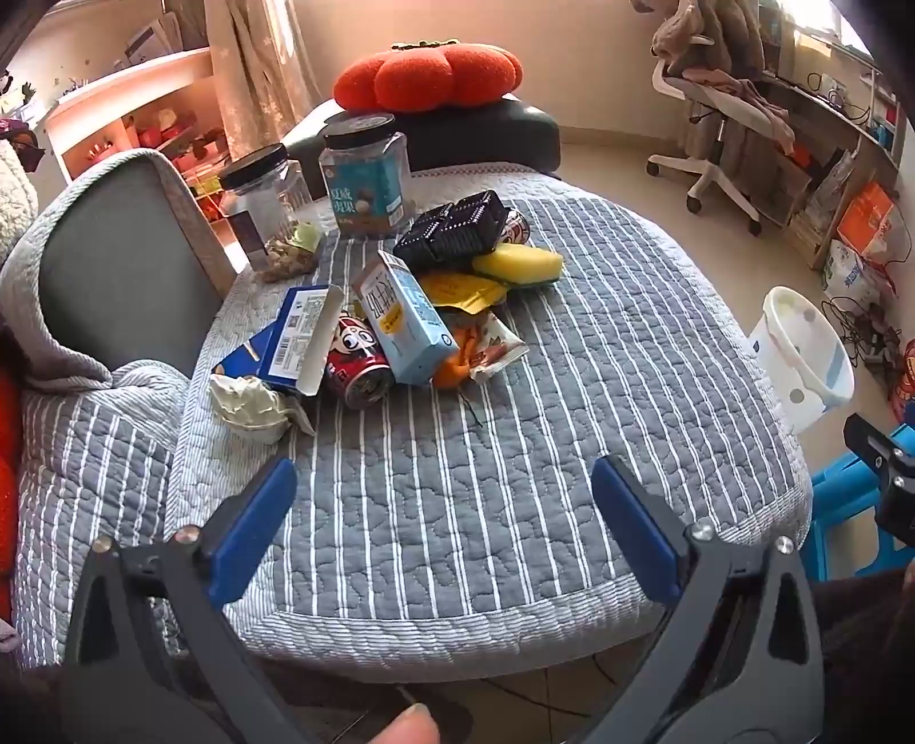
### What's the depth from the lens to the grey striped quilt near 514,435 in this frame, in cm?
Estimated at 27.4 cm.

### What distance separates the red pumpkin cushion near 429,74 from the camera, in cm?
Depth: 41.7 cm.

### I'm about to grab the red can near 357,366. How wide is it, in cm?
It measures about 5.0 cm.

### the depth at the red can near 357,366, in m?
Approximately 0.270 m.

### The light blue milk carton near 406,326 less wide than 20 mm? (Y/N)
N

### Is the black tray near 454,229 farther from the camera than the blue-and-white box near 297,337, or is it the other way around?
The more distant is the black tray.

